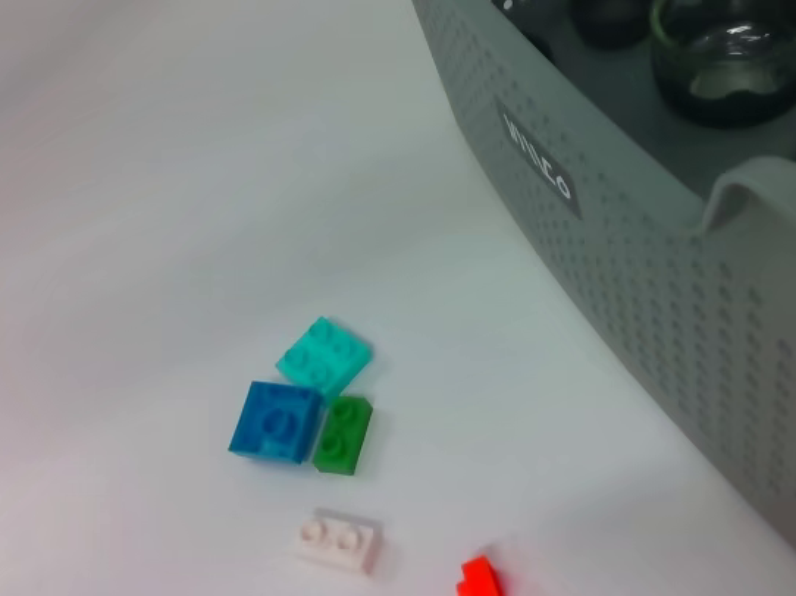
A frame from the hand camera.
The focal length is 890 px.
Edge to edge, the teal block at (328,357) spans 1.2 inches.
The straight-line distance between the teal block at (328,357) and the storage bin at (752,298) is 9.0 inches.
